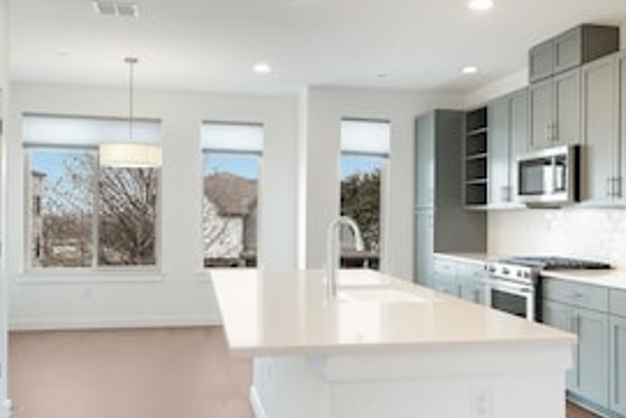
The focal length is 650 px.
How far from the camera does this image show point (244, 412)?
170 inches

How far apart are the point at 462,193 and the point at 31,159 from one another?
4.78 meters

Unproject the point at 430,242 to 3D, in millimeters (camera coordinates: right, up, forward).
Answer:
(1269, -359, 6896)

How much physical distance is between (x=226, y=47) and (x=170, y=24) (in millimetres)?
740

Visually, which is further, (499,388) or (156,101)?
(156,101)

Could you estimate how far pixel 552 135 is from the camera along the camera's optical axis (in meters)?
5.07

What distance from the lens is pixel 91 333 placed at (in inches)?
283

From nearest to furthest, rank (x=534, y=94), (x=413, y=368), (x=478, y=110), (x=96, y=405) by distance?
(x=413, y=368) → (x=96, y=405) → (x=534, y=94) → (x=478, y=110)

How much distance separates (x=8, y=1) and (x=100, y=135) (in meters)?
3.28

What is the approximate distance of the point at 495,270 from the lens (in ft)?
17.1

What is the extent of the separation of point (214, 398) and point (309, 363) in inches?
102

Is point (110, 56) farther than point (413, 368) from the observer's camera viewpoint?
Yes

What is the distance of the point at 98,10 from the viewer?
4648 mm

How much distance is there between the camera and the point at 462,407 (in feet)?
6.93

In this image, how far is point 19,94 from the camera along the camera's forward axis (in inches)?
286

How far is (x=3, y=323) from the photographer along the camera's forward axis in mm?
4163

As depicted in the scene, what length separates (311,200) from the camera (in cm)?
717

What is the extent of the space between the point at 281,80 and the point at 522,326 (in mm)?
5053

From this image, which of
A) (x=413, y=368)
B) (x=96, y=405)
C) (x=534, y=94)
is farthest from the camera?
(x=534, y=94)

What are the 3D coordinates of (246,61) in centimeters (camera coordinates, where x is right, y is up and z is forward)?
(-60, 138, 610)

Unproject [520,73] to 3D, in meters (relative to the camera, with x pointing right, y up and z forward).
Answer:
(2.01, 1.31, 6.17)

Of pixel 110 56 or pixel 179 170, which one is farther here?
pixel 179 170

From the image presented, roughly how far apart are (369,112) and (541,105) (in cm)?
243
